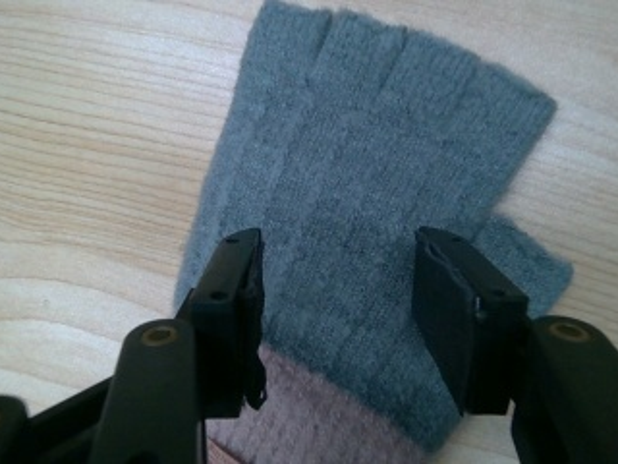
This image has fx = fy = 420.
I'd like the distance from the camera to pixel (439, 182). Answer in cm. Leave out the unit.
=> 12.3
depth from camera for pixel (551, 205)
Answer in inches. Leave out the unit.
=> 4.8
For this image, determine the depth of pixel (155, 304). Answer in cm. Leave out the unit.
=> 13.5
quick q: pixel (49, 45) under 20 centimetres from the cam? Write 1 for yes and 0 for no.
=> 1
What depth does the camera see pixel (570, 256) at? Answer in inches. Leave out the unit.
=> 4.8
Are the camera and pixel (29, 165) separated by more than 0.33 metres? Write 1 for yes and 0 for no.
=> 0
